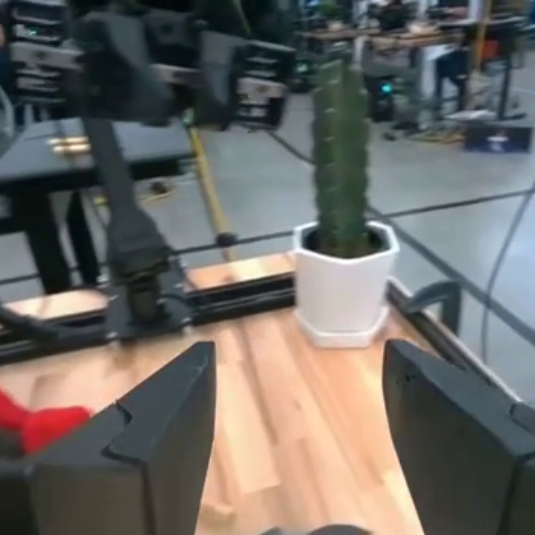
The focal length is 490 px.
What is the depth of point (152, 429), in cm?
6.5
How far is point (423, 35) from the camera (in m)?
4.814
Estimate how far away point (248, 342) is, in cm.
70.2
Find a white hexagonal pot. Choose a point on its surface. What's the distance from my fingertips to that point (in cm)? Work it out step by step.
Where the fingertips would meet: pixel (303, 359), depth ≈ 10.9 cm
White hexagonal pot: pixel (345, 284), depth ≈ 61.3 cm
Forward = object depth - fingertip depth = 61.3 - 10.9 = 50.4 cm
Right of the fingertips ≈ 10.1 cm
Down from the fingertips ≈ -0.7 cm
Distance = √(forward² + right² + down²) = √(50.4² + 10.1² + (-0.7)²) = 51.4 cm
